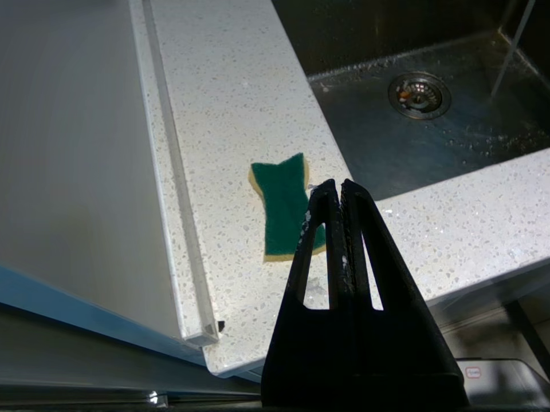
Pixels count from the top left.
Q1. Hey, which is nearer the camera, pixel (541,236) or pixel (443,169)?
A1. Pixel (541,236), it seems.

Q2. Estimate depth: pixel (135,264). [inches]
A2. 10.4 in.

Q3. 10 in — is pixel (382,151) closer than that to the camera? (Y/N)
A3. N

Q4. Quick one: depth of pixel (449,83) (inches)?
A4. Maybe 27.5 in.

